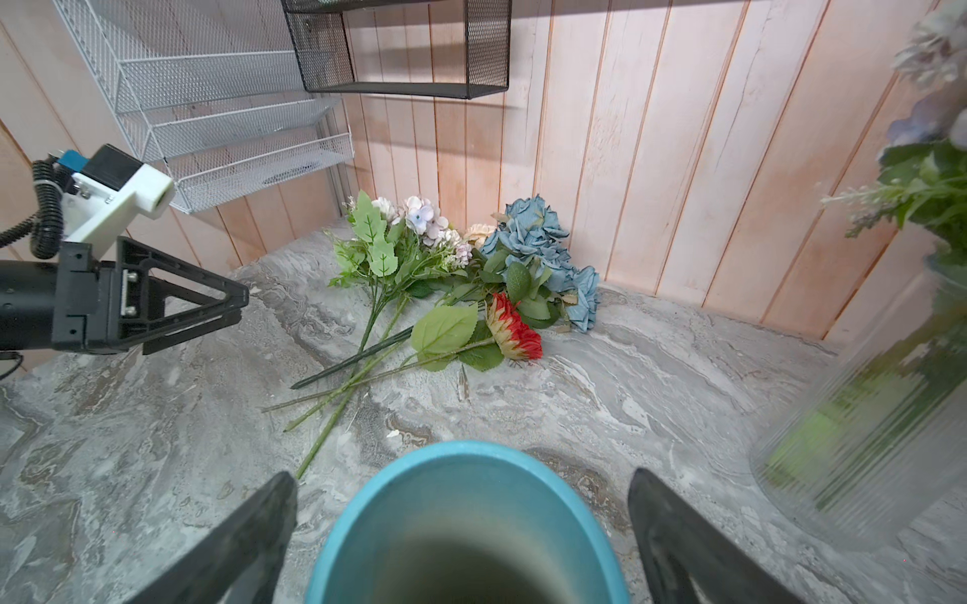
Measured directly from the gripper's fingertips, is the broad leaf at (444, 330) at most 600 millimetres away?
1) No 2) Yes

2)

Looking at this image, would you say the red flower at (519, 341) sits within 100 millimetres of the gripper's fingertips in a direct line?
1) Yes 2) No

2)

